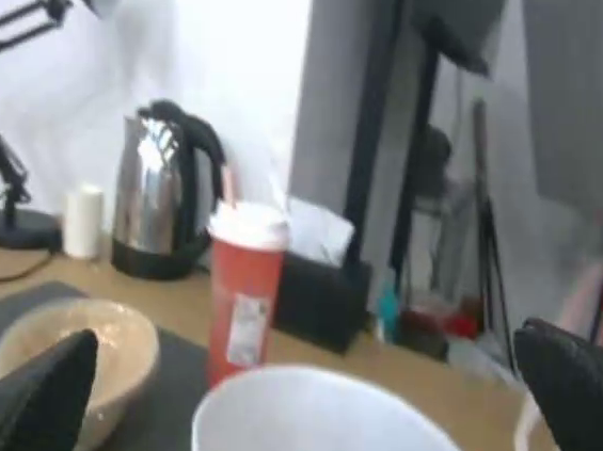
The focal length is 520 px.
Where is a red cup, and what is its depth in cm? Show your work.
Location: (249, 230)
Edges: (211, 294), (276, 295)
Span in the image = sqrt((276 - 211)^2 + (295 - 294)^2) = 65 px
Actual span: about 7.0 cm
Depth = focal length * actual span / span in the image = 520 * 7.0 / 65 = 56.0 cm
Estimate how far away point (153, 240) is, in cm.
93.8
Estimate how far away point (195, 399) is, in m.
0.64
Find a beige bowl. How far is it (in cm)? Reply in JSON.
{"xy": [128, 337], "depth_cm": 61.9}
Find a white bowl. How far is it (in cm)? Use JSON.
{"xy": [323, 436], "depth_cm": 52.5}
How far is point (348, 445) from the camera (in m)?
0.52
